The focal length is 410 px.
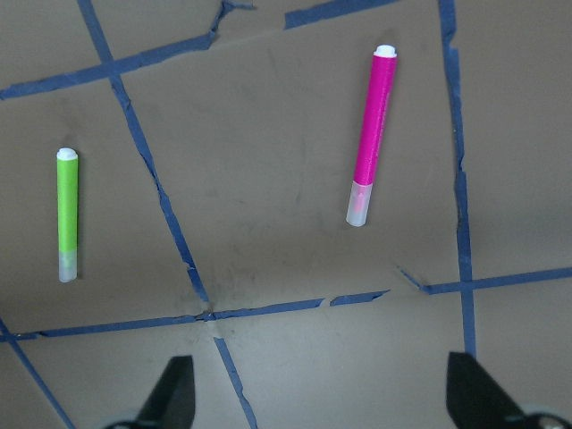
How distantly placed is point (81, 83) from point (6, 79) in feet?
0.20

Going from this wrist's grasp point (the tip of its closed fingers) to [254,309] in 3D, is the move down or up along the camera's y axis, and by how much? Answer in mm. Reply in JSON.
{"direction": "down", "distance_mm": 33}

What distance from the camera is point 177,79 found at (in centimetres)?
30.5

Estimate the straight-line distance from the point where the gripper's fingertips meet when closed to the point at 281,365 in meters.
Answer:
0.28

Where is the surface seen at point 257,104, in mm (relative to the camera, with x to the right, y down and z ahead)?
(-25, -80, 306)

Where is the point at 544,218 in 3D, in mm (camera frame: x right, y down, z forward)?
(197, 5, 320)

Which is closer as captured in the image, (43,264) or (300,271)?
(300,271)

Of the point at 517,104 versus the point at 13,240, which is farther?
the point at 13,240

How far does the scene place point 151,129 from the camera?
0.32m

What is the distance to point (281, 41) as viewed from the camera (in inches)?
11.21

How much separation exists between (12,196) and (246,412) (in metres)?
0.33

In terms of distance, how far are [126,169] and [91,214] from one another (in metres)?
0.06

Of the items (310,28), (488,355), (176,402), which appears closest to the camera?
(176,402)

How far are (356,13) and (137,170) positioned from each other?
0.21 m

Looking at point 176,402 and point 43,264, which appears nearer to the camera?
point 176,402

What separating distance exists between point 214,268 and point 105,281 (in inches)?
4.42

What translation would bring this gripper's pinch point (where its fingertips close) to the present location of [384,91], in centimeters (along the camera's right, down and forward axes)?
(5.3, -14.2, 12.2)

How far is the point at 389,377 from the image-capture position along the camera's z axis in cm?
41.3

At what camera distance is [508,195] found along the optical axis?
315mm

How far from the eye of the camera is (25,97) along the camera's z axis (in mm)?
324

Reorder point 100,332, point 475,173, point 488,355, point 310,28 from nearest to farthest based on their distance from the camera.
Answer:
point 310,28, point 475,173, point 488,355, point 100,332

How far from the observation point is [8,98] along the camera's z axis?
0.33 meters

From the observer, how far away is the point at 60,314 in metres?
0.43

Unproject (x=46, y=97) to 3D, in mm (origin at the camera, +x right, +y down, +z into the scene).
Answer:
(-192, -89, 323)

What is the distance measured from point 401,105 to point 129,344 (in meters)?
0.36

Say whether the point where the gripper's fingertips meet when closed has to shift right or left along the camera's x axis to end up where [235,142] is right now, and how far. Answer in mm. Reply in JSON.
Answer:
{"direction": "left", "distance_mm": 54}

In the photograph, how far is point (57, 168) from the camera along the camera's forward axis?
34.9 centimetres
